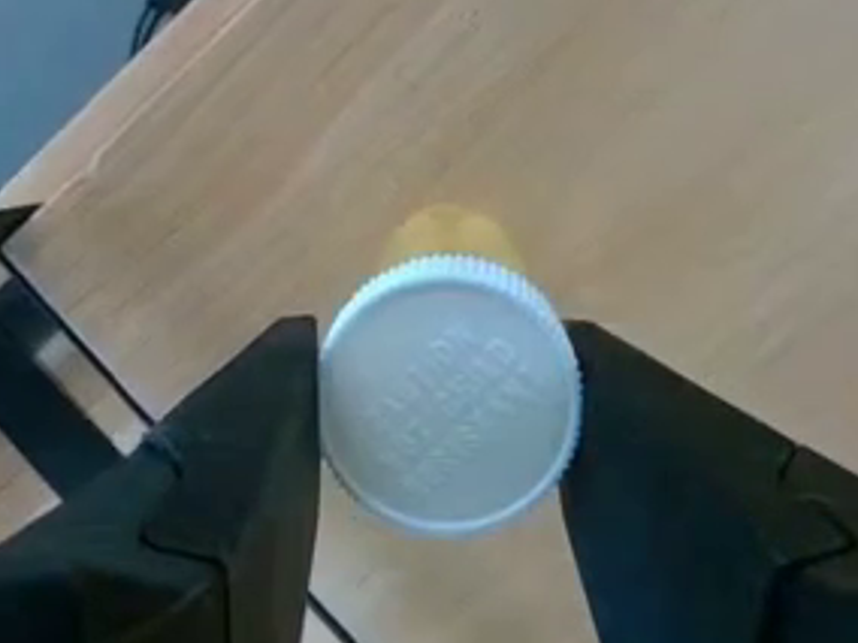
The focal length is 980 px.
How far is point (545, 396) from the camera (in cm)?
9.5
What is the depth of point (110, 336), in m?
0.17
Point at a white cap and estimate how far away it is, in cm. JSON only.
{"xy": [448, 342], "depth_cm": 9.6}
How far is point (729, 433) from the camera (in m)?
0.08
